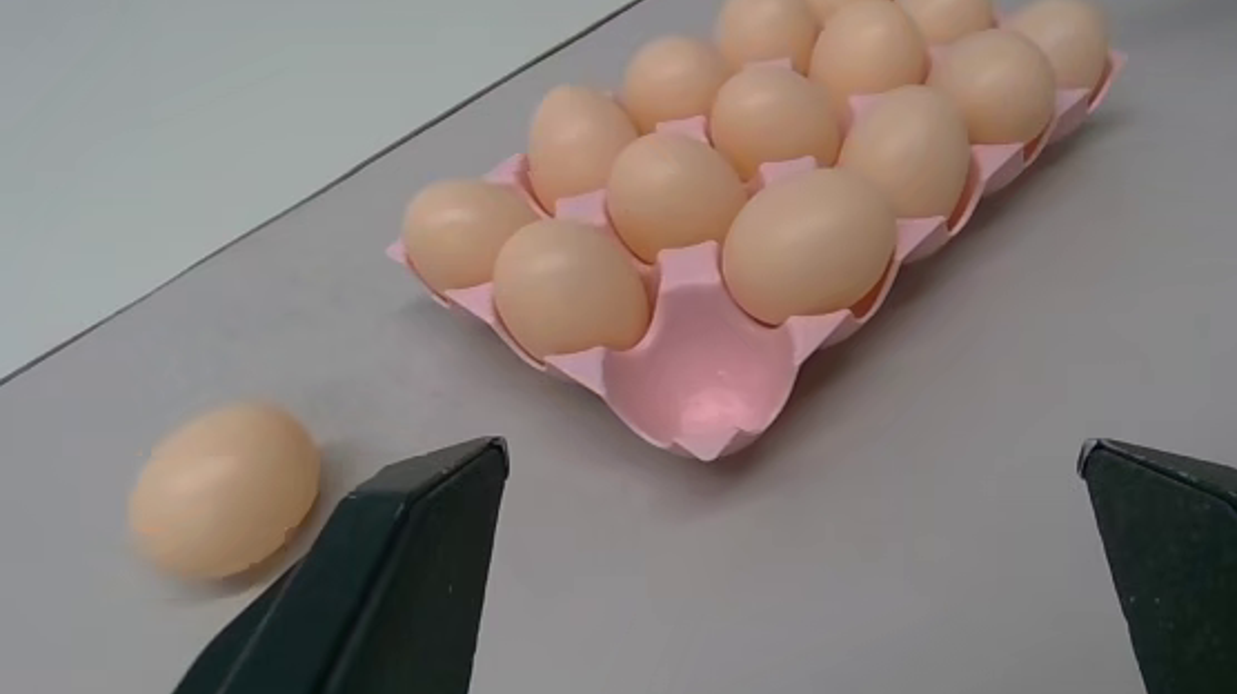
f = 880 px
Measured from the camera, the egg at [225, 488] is 210mm away.
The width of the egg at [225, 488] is 47mm.
